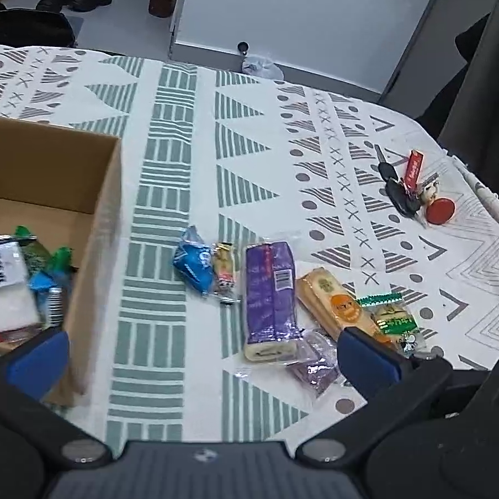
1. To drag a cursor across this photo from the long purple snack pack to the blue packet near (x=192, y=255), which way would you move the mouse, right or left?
left
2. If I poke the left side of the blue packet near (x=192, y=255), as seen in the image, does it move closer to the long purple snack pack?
yes
